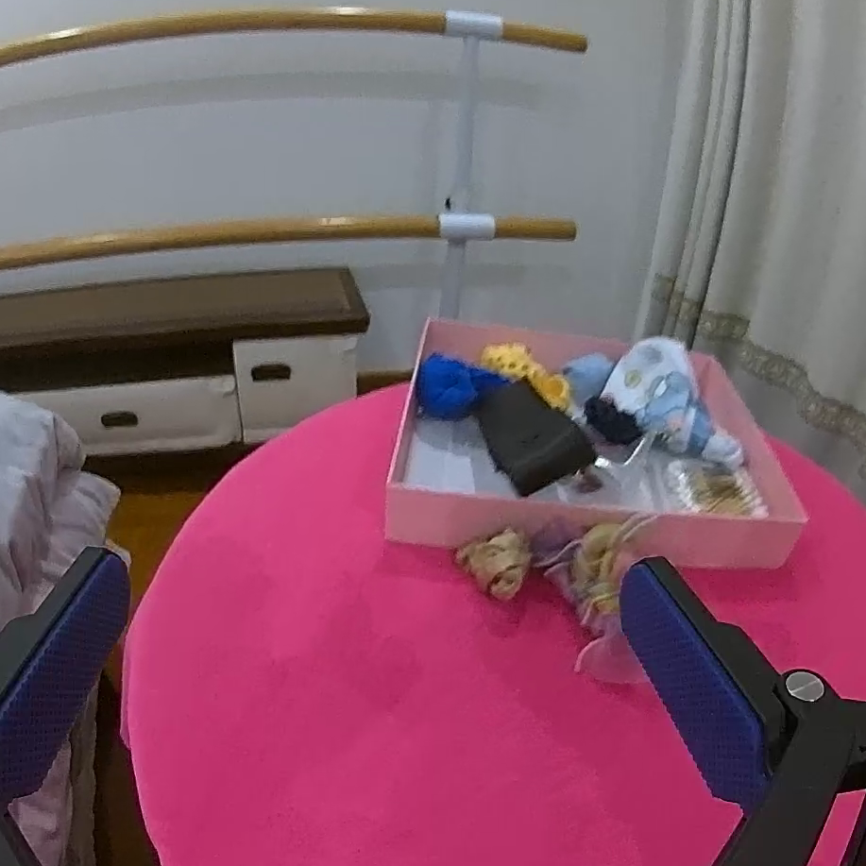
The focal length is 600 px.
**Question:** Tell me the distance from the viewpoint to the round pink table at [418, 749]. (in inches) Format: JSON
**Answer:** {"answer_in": 9.6}

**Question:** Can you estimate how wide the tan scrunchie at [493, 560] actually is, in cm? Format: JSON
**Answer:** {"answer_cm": 3.9}

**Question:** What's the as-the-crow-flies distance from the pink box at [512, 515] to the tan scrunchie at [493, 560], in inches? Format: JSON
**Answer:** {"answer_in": 1.3}

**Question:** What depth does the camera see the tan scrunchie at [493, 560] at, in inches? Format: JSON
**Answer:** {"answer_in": 12.9}

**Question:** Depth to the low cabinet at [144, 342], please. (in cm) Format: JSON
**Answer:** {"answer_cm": 123.3}

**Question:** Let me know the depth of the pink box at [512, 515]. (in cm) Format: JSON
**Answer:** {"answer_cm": 34.6}

